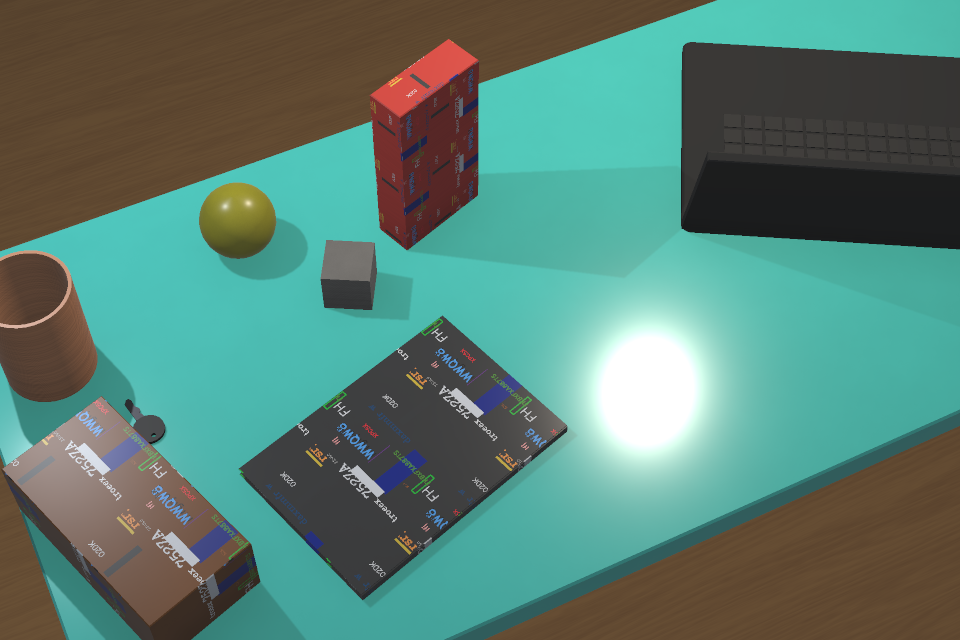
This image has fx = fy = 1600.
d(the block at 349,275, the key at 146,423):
0.21m
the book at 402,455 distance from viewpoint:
1.29m
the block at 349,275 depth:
1.35m
